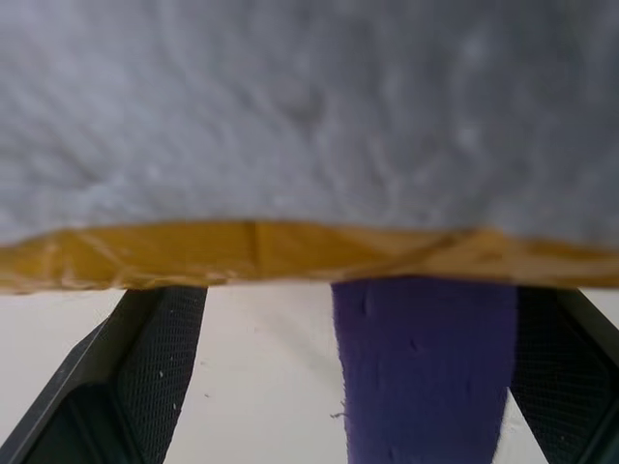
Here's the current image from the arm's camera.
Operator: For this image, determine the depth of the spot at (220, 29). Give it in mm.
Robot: 36 mm.
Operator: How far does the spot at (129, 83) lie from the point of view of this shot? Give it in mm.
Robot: 38 mm.
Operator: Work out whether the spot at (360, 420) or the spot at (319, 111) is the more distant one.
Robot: The spot at (360, 420).
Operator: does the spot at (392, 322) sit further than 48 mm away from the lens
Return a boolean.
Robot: True
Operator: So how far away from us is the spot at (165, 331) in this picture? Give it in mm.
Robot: 72 mm.
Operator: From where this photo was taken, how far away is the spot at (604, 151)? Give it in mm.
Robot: 40 mm.
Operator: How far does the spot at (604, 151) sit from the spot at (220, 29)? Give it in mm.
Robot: 41 mm.
